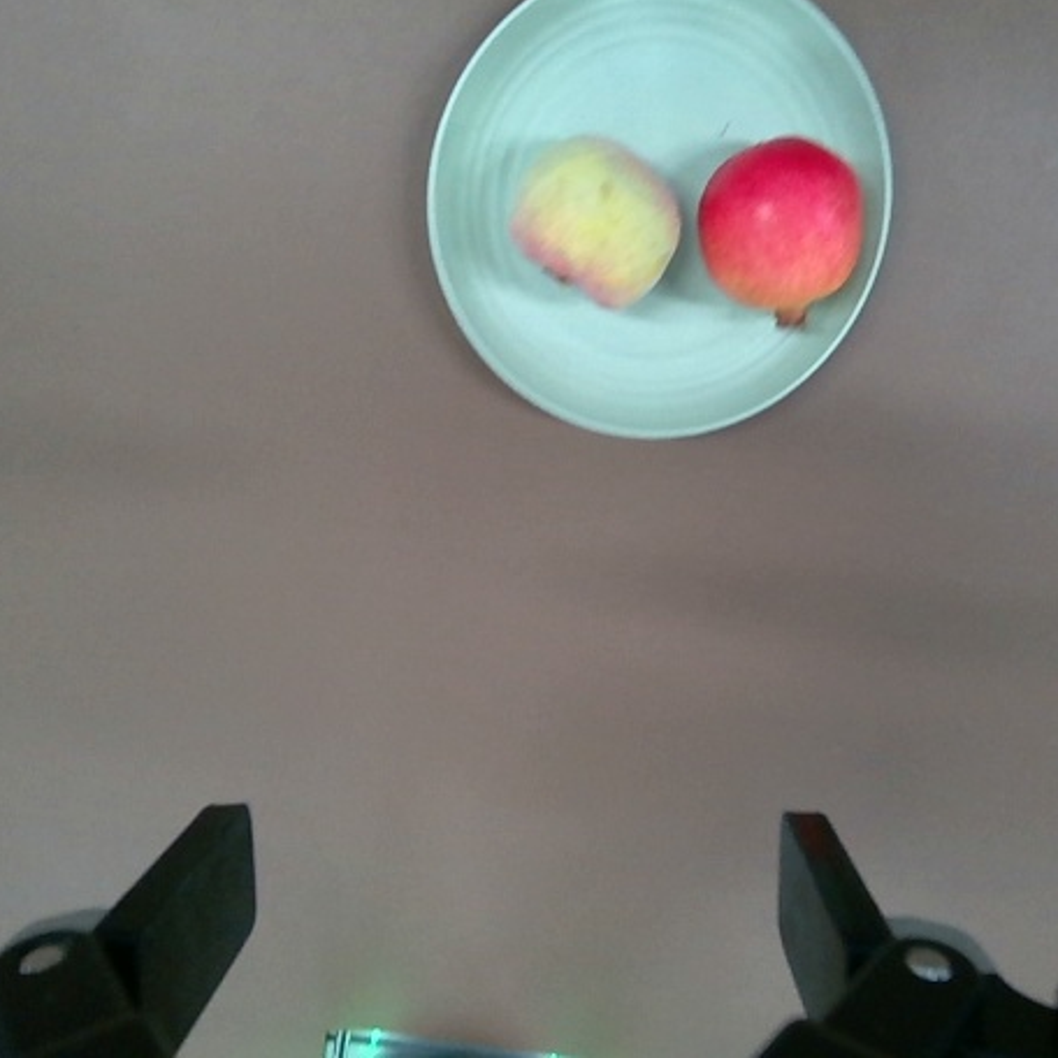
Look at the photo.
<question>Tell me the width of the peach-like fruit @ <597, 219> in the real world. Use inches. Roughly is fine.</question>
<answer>I'd say 3 in.</answer>
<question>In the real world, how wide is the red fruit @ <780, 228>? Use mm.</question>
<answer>Just about 77 mm.</answer>
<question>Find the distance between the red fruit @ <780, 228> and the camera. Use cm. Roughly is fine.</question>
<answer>I'd say 40 cm.</answer>
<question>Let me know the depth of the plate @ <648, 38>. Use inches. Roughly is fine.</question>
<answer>Estimated at 17 in.</answer>
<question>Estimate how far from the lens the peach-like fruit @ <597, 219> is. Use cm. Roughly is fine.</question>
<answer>Roughly 41 cm from the viewpoint.</answer>
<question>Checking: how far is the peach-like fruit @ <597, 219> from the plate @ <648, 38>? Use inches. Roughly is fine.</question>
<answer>That's roughly 4 in.</answer>
